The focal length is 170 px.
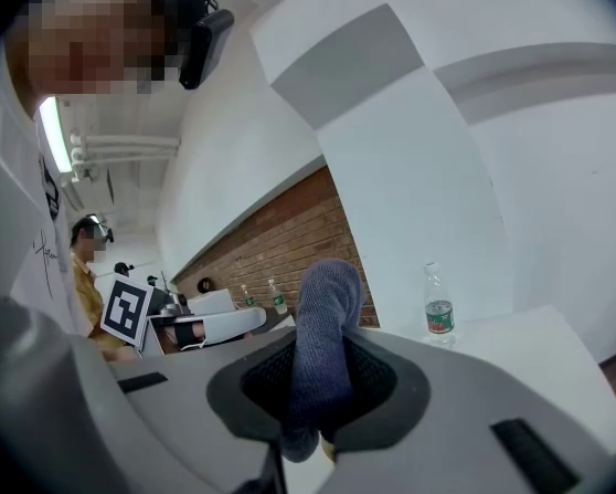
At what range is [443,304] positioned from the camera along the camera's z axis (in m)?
0.282

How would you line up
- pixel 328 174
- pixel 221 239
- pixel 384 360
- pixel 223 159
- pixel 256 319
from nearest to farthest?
pixel 384 360 < pixel 256 319 < pixel 328 174 < pixel 223 159 < pixel 221 239

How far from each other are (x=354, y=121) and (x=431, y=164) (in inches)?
9.83

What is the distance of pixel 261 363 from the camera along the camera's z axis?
0.211ft

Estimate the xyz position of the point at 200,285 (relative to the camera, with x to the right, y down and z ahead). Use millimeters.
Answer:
(-1185, 424, 1668)

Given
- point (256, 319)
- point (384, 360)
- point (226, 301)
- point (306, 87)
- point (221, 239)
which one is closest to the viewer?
point (384, 360)

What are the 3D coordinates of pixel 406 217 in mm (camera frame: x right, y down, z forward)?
(257, -78, 388)

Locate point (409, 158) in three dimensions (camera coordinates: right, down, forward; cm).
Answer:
(25.3, -22.5, 34.8)

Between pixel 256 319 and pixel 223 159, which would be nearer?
pixel 256 319

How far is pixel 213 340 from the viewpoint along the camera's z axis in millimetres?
156

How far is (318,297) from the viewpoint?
9.8 centimetres

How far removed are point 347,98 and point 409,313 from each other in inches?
26.11

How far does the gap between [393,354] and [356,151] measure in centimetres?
49.8

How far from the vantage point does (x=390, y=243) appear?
0.431 meters

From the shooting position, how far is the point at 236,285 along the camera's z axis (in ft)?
4.670

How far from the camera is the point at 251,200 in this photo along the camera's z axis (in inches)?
33.47

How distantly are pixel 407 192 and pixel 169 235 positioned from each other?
301.5 centimetres

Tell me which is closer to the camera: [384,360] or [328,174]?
[384,360]

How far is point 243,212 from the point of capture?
920 mm

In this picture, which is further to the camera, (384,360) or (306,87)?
(306,87)

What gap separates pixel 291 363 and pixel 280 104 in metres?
0.865

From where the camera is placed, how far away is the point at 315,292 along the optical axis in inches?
3.95

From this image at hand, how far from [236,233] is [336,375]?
1.305 meters
